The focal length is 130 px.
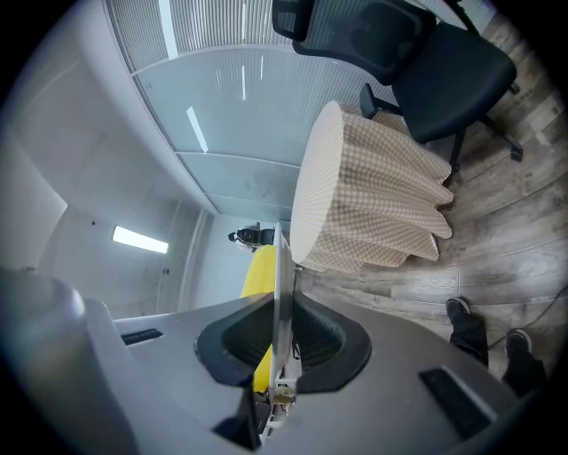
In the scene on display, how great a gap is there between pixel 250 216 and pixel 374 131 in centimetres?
305.0

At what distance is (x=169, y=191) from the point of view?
2220 millimetres

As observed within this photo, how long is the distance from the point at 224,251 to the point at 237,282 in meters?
0.842

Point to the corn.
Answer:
(258, 270)

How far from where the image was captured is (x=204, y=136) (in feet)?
3.623

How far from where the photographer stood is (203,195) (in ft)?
7.613

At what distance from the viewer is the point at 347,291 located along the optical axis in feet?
4.029

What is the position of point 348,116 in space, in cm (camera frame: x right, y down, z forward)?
(20.9, -36.5, 35.0)

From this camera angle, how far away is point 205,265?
3.050m

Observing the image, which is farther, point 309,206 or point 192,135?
point 192,135

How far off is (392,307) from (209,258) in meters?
3.597

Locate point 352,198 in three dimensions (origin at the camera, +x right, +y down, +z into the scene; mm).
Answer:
(201, -83, 372)

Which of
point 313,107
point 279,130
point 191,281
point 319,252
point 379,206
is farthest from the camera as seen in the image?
point 191,281

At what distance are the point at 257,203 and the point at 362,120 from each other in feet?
7.413

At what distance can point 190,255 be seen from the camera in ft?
8.478

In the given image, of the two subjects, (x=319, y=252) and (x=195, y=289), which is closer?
(x=319, y=252)

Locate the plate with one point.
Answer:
[280,292]

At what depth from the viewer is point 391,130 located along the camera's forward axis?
1.140 ft

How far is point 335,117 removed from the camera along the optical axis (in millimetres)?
405
